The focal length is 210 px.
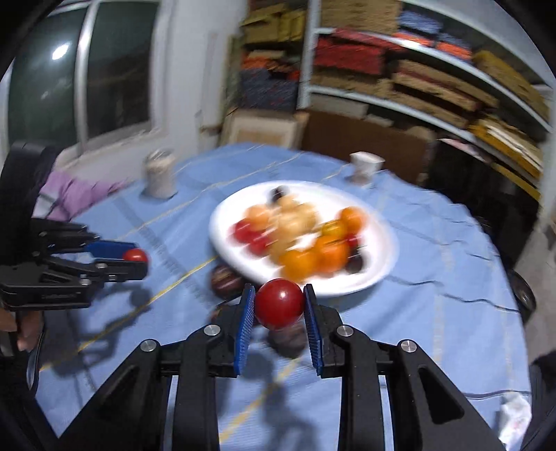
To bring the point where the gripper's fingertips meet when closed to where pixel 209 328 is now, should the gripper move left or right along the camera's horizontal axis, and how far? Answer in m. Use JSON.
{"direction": "left", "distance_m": 0.029}

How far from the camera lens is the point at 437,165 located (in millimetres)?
953

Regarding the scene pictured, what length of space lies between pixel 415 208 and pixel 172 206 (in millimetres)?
566

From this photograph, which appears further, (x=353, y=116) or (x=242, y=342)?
(x=353, y=116)

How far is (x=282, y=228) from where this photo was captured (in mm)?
286

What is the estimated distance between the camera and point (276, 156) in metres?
0.658

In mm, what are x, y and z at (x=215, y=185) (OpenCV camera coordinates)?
(-137, -111, 439)

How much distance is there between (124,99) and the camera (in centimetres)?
87.6

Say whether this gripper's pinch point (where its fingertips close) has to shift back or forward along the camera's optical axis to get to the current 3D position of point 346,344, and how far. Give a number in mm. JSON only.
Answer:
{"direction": "back", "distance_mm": 60}

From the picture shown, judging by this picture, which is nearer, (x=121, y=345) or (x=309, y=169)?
(x=121, y=345)

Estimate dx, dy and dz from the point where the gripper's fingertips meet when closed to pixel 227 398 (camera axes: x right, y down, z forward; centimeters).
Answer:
(-4.4, 9.8, 0.7)

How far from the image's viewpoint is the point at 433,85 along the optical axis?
2.543ft

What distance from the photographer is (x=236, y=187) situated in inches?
17.49

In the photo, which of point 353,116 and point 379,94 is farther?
point 353,116

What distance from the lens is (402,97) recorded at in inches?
37.02

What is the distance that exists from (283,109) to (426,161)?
42.35 inches

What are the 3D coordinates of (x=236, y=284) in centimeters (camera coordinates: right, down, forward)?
(-4.6, 5.1, 22.0)

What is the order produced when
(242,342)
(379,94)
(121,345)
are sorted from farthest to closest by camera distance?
(379,94) → (121,345) → (242,342)

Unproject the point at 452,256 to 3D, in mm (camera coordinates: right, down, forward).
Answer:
(325, 37, 304)

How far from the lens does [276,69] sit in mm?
1353

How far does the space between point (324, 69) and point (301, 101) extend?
29.7cm

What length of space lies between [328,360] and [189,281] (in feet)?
0.693

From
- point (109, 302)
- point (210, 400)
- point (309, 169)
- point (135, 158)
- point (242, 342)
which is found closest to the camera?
point (210, 400)

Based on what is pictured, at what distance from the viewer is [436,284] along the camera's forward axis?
242 mm

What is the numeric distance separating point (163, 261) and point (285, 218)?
174 mm

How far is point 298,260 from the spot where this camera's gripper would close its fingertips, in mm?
98

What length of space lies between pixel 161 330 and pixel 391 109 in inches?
60.47
